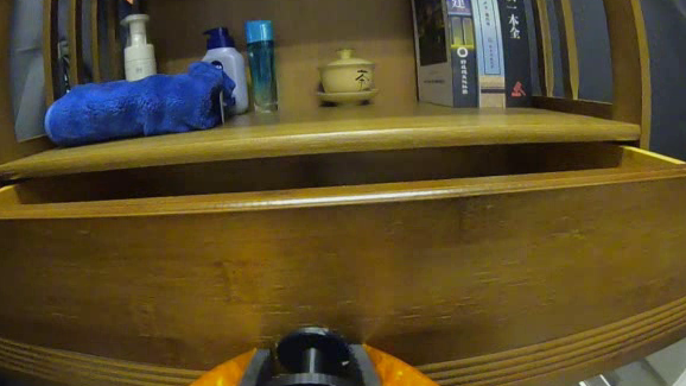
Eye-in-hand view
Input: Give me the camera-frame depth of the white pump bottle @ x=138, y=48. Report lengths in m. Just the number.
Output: 0.453
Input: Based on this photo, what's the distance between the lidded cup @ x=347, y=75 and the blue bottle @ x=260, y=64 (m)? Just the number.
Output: 0.119
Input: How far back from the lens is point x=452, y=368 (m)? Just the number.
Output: 0.153
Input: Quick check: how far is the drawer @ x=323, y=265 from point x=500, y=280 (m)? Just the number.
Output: 0.070
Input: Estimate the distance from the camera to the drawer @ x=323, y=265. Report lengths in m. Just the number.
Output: 0.134
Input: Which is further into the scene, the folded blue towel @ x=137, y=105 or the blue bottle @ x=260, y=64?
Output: blue bottle
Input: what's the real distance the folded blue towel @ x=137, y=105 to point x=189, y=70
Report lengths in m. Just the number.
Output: 0.108
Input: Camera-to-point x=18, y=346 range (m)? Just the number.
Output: 0.143
